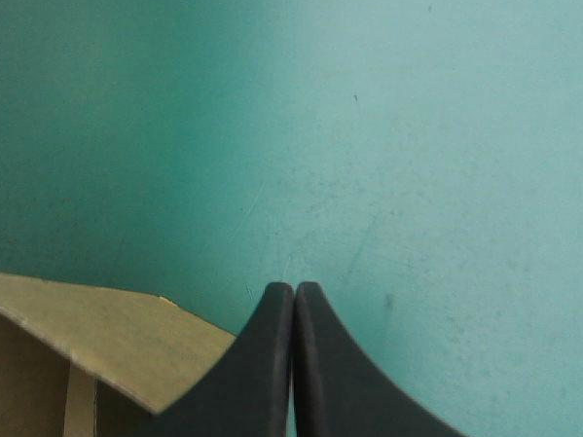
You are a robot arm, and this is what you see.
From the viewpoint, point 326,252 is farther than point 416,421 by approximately 10.5 inches.
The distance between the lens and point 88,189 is 14.4 inches.
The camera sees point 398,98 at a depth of 13.7 inches.
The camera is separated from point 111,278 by 13.8 inches.
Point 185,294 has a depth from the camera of 13.5 inches.
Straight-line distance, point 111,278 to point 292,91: 7.5 inches.
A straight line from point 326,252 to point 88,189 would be 7.4 inches long.
